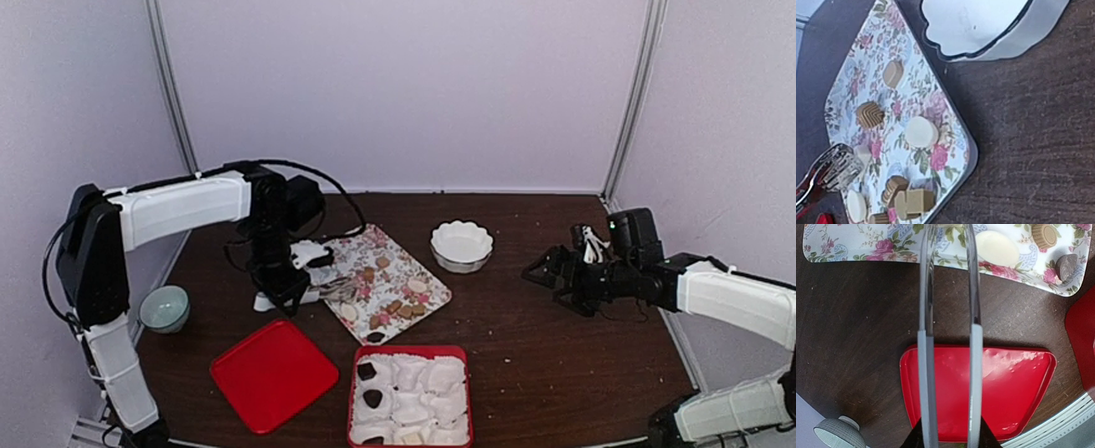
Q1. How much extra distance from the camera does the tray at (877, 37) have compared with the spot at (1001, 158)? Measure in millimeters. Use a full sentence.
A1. The front-to-back separation from the spot at (1001, 158) back to the tray at (877, 37) is 204 mm.

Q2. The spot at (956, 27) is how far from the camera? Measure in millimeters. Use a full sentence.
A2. From the lens, the spot at (956, 27) is about 305 mm away.

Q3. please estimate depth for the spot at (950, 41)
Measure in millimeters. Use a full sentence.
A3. The camera is separated from the spot at (950, 41) by 288 mm.

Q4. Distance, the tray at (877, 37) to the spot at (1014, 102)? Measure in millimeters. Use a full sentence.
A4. Between the tray at (877, 37) and the spot at (1014, 102), the distance is 262 mm.

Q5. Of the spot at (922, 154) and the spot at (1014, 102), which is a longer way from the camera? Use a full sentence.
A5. Of the spot at (922, 154) and the spot at (1014, 102), the more remote from the camera is the spot at (922, 154).

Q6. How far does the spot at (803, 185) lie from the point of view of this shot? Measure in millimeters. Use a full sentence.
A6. The estimated depth of the spot at (803, 185) from the camera is 408 mm.

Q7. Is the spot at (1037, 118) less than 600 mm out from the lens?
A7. Yes.

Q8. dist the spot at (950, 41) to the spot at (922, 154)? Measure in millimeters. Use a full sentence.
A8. A straight line from the spot at (950, 41) to the spot at (922, 154) would be 110 mm long.

